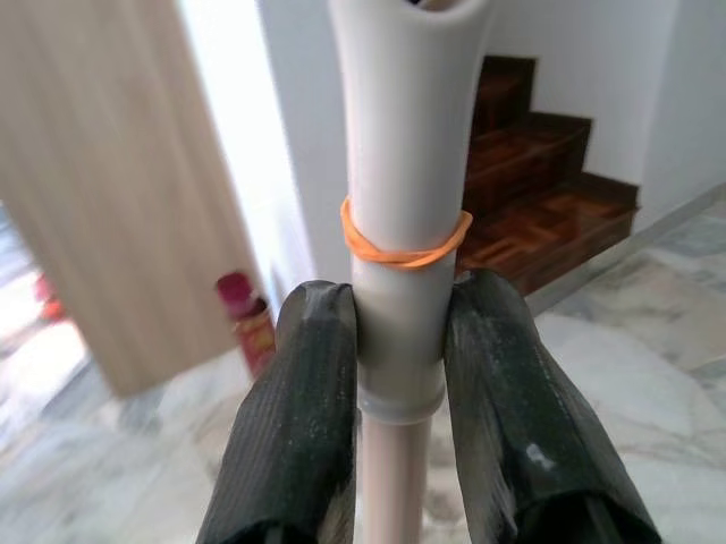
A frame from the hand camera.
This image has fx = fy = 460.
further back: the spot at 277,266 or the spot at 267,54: the spot at 277,266
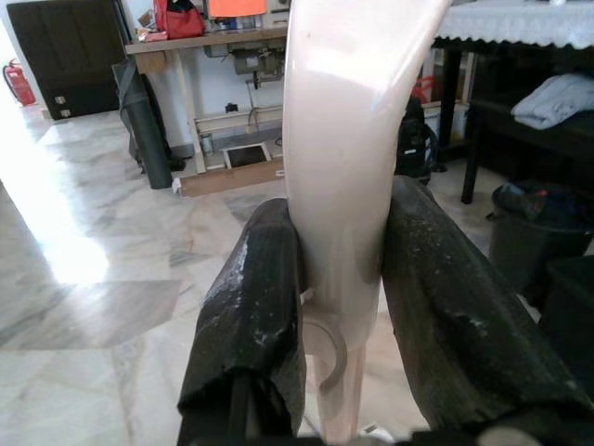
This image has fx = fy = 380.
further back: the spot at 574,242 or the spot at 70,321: the spot at 70,321
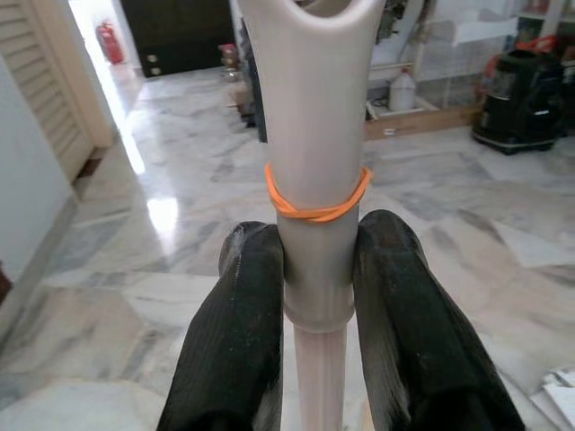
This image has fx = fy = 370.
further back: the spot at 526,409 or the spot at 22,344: the spot at 22,344
